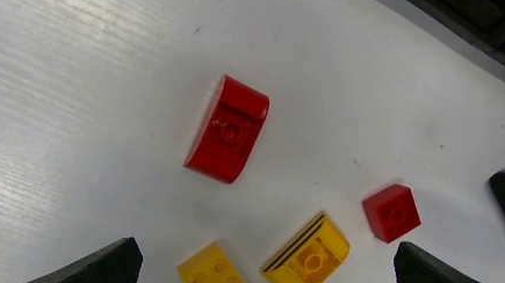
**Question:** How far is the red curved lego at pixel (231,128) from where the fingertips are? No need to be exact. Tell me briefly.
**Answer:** About 6 inches from the red curved lego at pixel (231,128).

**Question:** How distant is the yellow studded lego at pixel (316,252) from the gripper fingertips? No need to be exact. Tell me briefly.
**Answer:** Approximately 7 inches.

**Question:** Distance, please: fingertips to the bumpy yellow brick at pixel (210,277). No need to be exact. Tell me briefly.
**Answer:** It's 6 inches.

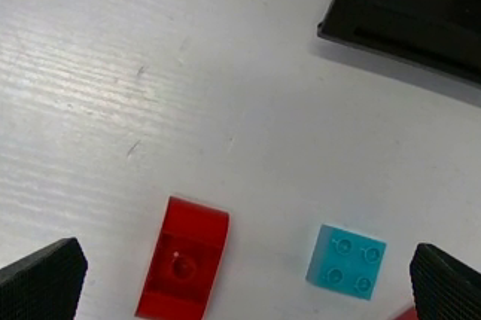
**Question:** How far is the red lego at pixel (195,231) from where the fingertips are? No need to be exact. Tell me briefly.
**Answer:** About 5 inches from the red lego at pixel (195,231).

